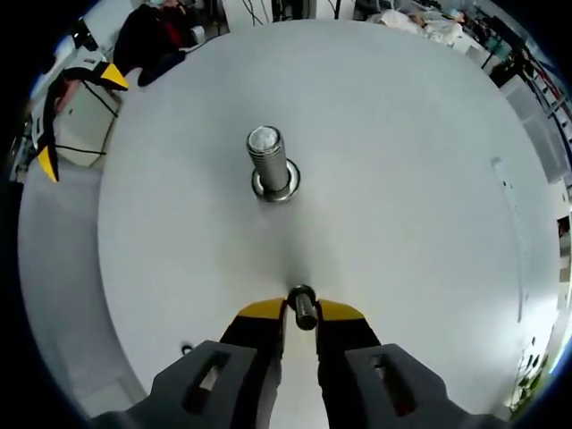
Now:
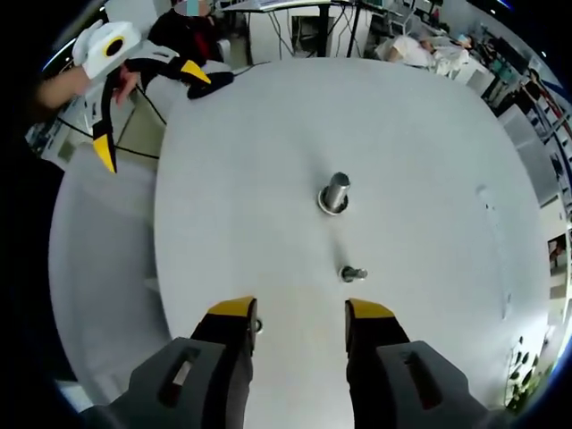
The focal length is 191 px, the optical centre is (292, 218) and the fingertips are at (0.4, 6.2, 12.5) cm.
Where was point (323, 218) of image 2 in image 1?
[269, 206]
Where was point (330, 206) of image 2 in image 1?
[272, 191]
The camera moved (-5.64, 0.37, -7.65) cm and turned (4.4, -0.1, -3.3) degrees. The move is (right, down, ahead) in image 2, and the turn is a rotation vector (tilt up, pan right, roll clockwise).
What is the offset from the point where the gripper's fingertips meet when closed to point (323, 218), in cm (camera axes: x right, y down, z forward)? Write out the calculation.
Match in image 1: (269, 206)
Lens distortion: small
With the camera's turn undone = (269, 206) rotated by (-4.4, 0.1, 3.3) degrees = (270, 219)
Disparity in x = 270 - 323 = -53 px
Pixels from centre = 270 - 292 = -22 px
Depth = (focal length × move right - pixels from centre × move ahead) / disparity = (191 × (-5.64) - (-22) × (-7.65)) / (-53) = (-1077.24 - 168.3) / (-53) = -1245.54 / (-53) = 23.5 cm
Right of the camera = (x - centre x) × depth / focal length = (323 - 292) × 23.5 / 191 = 3.8 cm
Down from the camera = (y - centre y) × depth / focal length = (218 - 218) × 23.5 / 191 = 0.0 cm
Offset = (right, down, depth) - fingertips = (3.8, 0.0, 23.5) - (0.4, 6.2, 12.5) = (3.4, -6.2, 11.0) cm
Between the fingers? no
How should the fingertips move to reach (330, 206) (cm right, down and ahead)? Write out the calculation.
Match in image 1: (272, 191)
Lens distortion: small
With the camera's turn undone = (272, 191) rotated by (-4.4, 0.1, 3.3) degrees = (274, 205)
Disparity in x = 274 - 330 = -56 px
Pixels from centre = 274 - 292 = -18 px
Depth = (focal length × move right - pixels from centre × move ahead) / disparity = (191 × (-5.64) - (-18) × (-7.65)) / (-56) = (-1077.24 - 137.7) / (-56) = -1214.94 / (-56) = 21.7 cm
Right of the camera = (x - centre x) × depth / focal length = (330 - 292) × 21.7 / 191 = 4.3 cm
Down from the camera = (y - centre y) × depth / focal length = (206 - 218) × 21.7 / 191 = -1.4 cm
Offset = (right, down, depth) - fingertips = (4.3, -1.4, 21.7) - (0.4, 6.2, 12.5) = (3.9, -7.6, 9.2) cm
Between the fingers? no
